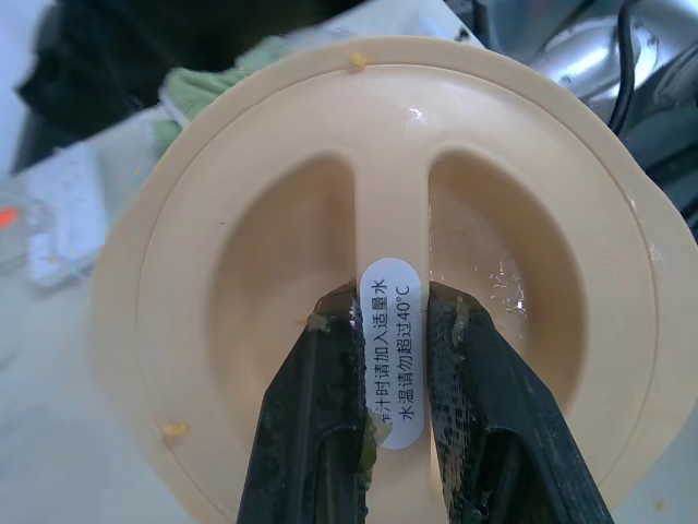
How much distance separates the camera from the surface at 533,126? roughly 10.1 cm
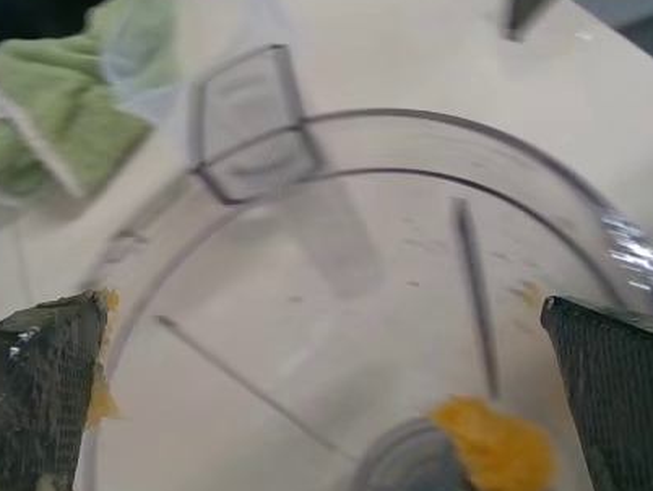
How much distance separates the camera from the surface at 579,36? roughly 36.0 cm
